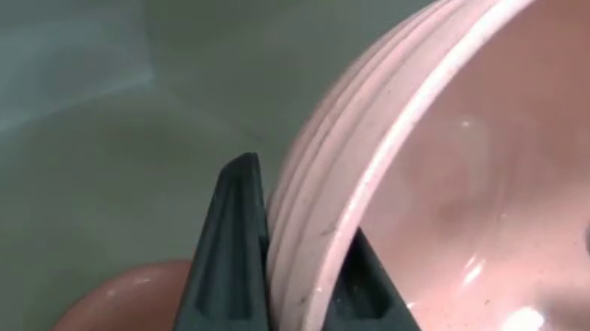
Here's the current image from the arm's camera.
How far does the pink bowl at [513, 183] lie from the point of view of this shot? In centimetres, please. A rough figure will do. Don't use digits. Eighteen centimetres
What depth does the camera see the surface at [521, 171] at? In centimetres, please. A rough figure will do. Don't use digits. Seventeen centimetres
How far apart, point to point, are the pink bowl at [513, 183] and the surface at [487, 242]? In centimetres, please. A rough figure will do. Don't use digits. Two centimetres
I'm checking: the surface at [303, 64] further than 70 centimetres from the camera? No
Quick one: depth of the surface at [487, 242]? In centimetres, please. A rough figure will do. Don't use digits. Eighteen centimetres
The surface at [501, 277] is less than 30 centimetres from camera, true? Yes
